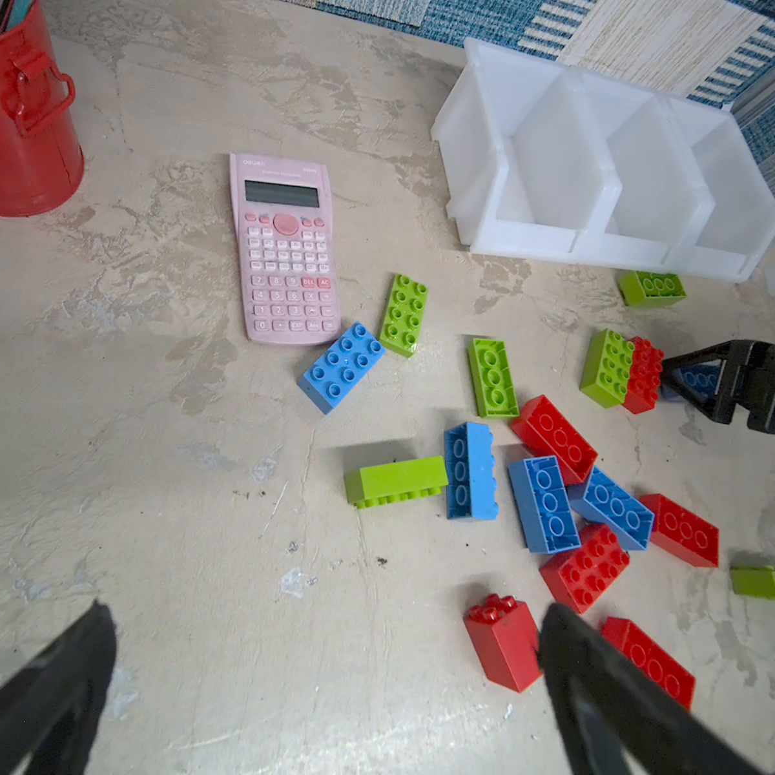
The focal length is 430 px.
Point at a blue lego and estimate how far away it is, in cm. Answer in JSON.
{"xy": [353, 353], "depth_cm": 32.3}
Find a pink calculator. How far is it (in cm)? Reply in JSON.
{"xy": [280, 189], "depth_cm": 35.6}
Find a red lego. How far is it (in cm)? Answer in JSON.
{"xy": [500, 622], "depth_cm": 27.7}
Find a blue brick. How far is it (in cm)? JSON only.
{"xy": [547, 518], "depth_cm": 32.7}
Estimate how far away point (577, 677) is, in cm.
8.3
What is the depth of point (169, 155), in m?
0.36
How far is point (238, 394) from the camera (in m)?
0.31
